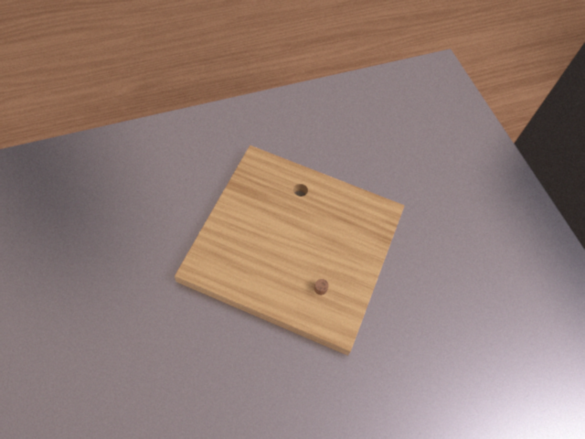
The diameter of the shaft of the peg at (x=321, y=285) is 1.2 centimetres.
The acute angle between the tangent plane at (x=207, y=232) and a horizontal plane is 0°.
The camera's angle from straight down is 30°.
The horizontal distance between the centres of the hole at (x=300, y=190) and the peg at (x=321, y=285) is 10.2 centimetres.
